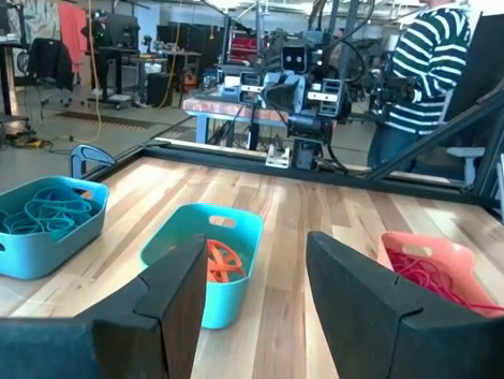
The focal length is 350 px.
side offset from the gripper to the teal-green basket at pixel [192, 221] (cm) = left by 5.7
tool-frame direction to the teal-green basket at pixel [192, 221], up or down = down
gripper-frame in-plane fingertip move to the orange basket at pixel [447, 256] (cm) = right by 24.1, down by 15.3
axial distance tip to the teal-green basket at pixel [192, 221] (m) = 0.295
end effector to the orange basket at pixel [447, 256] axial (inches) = 9.9
